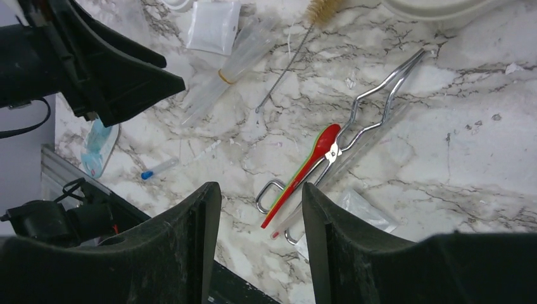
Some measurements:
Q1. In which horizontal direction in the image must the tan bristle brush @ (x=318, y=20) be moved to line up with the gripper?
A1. Left.

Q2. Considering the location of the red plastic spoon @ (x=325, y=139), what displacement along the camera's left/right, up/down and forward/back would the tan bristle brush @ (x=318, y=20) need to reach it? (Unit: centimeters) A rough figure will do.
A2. 1 cm to the right, 12 cm down, 0 cm back.

